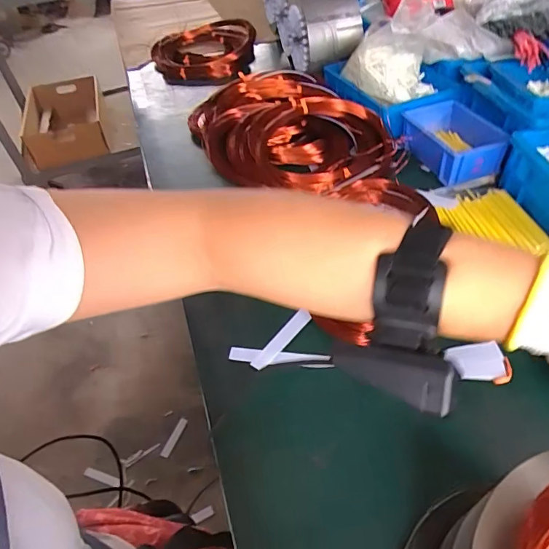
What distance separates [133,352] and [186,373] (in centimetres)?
19.9

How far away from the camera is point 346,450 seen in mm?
384

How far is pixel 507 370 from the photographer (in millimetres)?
414

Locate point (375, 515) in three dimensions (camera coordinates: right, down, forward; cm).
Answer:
(8.3, 19.7, 35.0)

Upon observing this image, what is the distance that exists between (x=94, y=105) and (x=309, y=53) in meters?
1.449

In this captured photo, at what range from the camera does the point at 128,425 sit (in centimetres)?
123.8

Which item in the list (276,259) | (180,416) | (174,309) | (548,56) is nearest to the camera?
(276,259)

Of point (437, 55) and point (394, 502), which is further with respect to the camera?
point (437, 55)

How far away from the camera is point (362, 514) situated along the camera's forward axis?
352 millimetres

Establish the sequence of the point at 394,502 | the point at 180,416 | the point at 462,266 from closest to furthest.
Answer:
1. the point at 462,266
2. the point at 394,502
3. the point at 180,416

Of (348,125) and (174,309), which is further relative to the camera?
(174,309)

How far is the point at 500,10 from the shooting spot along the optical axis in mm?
730

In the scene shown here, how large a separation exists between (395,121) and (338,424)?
1.593ft

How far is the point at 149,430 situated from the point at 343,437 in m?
0.981

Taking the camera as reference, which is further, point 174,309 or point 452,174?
point 174,309

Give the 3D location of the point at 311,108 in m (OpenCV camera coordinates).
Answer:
(0.058, -0.256, 0.658)

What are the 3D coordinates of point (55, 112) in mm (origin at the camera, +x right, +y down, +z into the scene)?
(-994, -736, 1941)

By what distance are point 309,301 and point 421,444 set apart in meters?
0.231

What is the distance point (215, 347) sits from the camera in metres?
0.458

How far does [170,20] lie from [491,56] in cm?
96.7

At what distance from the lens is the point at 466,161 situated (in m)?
0.577

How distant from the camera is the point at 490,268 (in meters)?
0.210

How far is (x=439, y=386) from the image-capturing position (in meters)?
0.222
